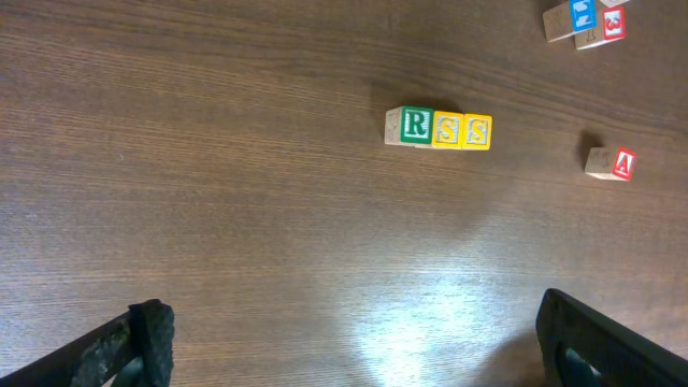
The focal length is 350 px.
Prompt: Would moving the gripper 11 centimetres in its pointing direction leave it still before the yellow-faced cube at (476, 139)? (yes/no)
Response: yes

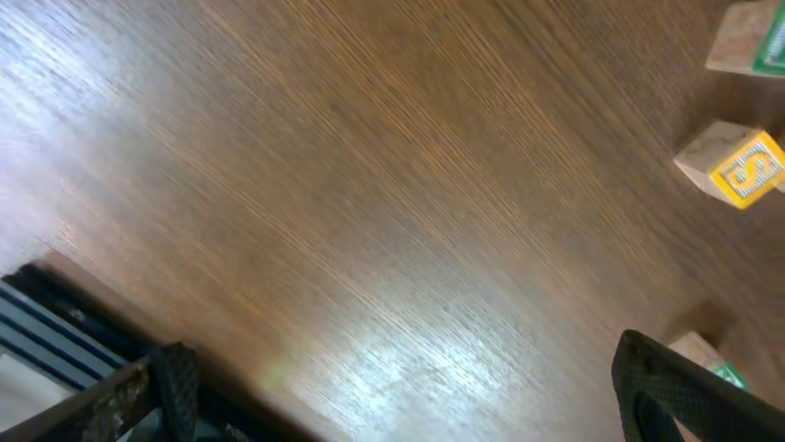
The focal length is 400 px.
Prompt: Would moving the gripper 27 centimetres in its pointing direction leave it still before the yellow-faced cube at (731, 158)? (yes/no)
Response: no

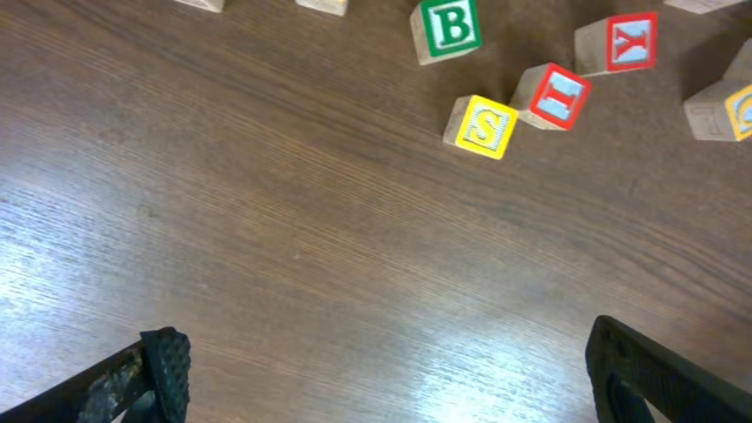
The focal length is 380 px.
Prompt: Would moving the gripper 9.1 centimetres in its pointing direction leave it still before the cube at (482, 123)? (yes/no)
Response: yes

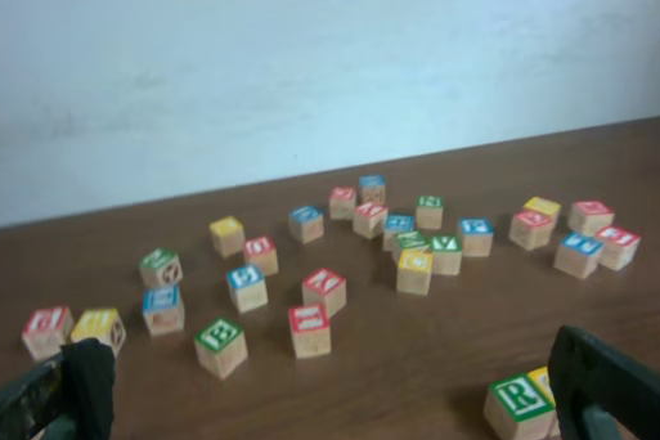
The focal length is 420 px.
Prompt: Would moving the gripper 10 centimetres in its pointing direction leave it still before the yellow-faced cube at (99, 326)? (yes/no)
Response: yes

